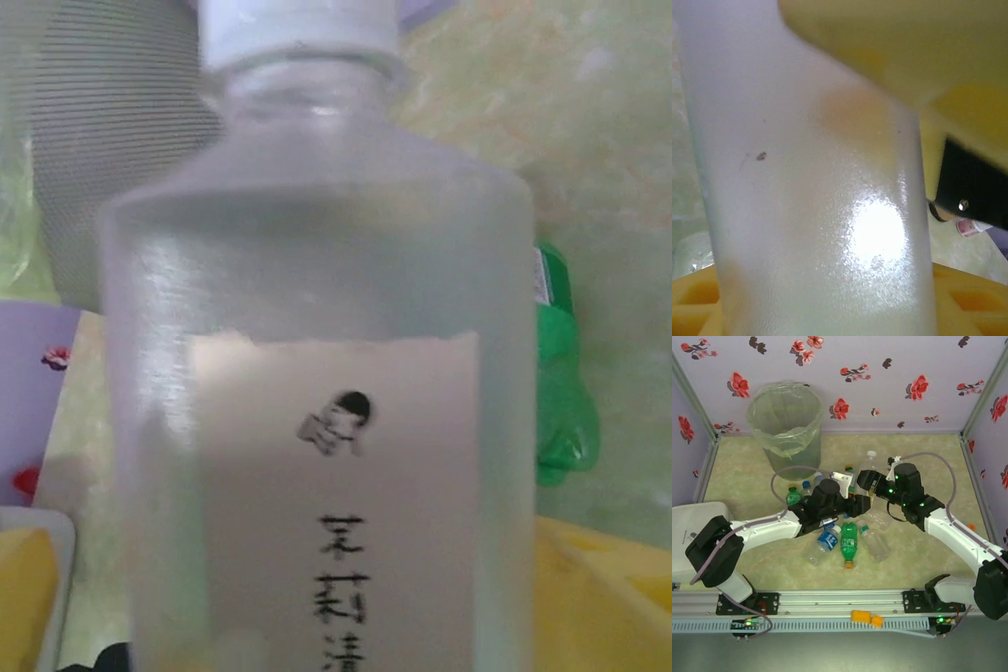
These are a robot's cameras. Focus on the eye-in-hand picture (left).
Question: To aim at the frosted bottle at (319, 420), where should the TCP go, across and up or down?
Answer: right: 0.2 in, up: 1.5 in

